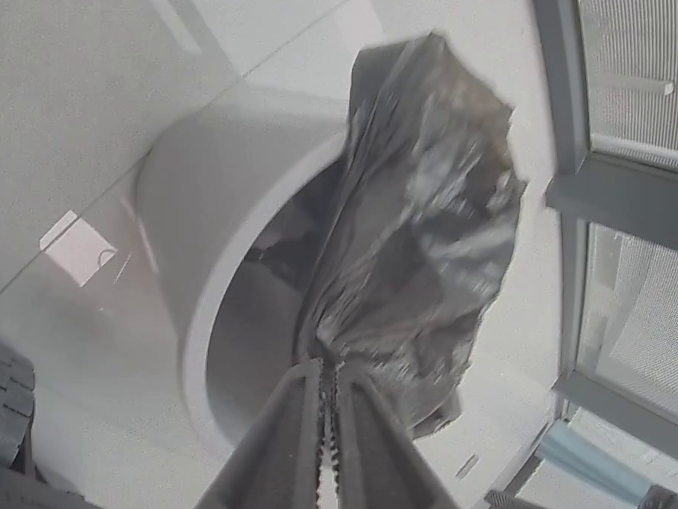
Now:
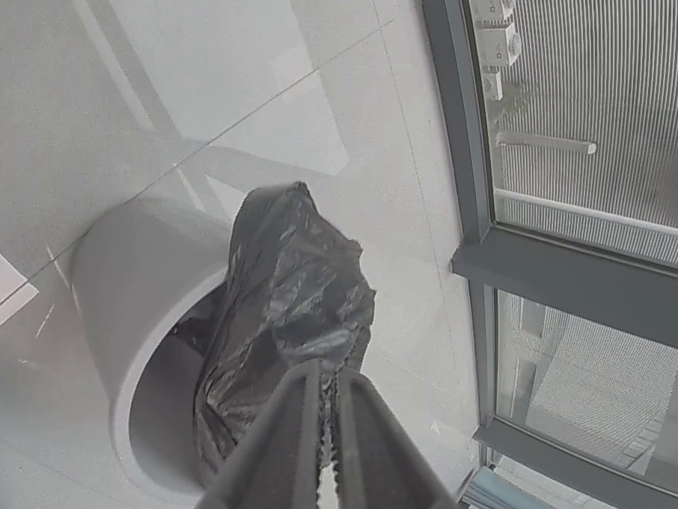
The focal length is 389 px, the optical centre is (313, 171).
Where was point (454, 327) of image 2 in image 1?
[541, 267]
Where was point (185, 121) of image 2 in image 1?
[257, 18]
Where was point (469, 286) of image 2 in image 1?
[561, 221]
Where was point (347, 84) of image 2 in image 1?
out of view
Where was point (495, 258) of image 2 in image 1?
[590, 190]
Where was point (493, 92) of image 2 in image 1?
[586, 0]
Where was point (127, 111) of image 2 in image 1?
[190, 6]
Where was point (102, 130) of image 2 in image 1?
[162, 29]
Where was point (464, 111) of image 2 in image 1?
[557, 20]
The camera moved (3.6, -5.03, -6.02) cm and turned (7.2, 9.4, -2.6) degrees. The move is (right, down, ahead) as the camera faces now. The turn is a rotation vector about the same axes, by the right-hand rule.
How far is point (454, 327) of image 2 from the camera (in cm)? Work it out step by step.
In image 1: (541, 267)
Lens distortion: too large to triangulate
Depth by eye: about 110.9 cm
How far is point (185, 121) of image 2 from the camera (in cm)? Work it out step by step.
In image 1: (257, 18)
Lens distortion: too large to triangulate
Depth by eye: about 42.4 cm
